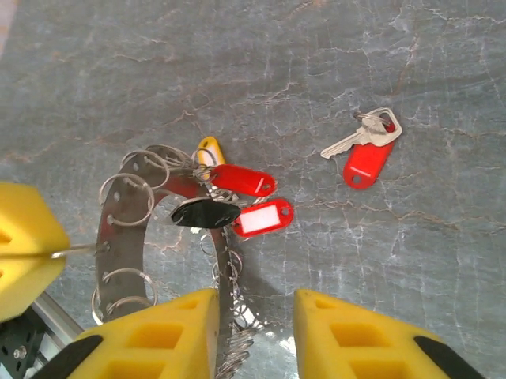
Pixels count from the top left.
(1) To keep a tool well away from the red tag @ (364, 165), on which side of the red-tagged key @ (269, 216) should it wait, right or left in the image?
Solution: left
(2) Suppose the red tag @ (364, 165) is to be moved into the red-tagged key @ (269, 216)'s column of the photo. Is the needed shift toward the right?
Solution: no
